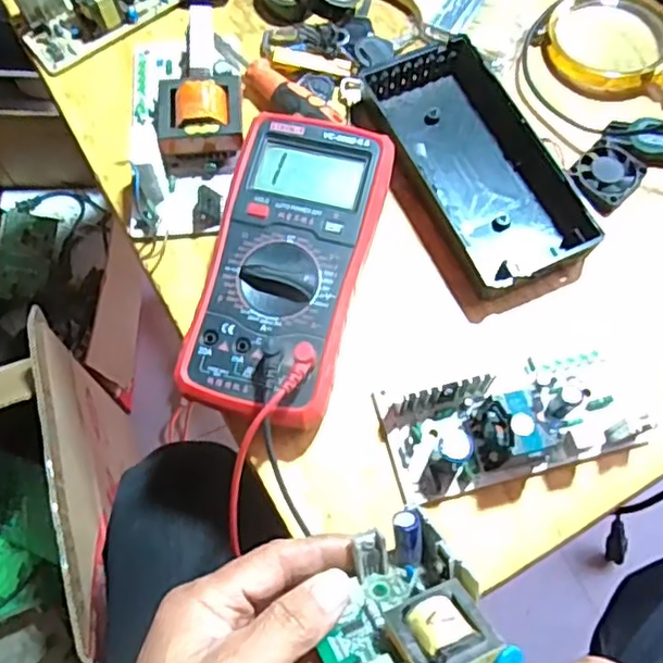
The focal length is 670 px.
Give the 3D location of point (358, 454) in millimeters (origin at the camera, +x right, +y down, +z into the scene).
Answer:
(15, 71, 389)

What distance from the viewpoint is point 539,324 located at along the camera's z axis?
1.364ft

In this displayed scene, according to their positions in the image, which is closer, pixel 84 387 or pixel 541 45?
pixel 541 45

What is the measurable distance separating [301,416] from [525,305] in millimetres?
163

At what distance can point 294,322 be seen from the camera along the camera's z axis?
1.235 feet

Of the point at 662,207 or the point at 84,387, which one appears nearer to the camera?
the point at 662,207

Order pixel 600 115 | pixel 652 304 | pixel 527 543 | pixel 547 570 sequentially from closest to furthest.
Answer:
1. pixel 527 543
2. pixel 652 304
3. pixel 600 115
4. pixel 547 570

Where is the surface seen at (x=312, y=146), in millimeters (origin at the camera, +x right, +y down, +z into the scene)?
(-12, -113, 412)

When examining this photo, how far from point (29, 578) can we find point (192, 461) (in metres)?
0.40

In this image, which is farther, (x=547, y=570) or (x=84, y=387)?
(x=547, y=570)

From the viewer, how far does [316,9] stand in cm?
50.1

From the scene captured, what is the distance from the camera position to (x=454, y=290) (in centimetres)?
42.5

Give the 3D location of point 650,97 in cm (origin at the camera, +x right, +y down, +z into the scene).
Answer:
(22.8, -16.8, 48.2)

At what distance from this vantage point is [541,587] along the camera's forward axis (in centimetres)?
86.1

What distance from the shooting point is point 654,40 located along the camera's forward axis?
48.8 centimetres

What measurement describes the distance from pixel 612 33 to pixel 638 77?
4.4cm

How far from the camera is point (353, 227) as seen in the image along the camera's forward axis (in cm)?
39.0

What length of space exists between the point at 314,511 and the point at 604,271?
0.779 ft

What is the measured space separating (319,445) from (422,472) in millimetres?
61

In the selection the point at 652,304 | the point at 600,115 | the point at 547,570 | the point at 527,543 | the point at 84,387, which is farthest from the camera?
the point at 547,570

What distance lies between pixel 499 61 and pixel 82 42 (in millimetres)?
309

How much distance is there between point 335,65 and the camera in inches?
18.95

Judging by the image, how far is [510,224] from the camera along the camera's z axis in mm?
437
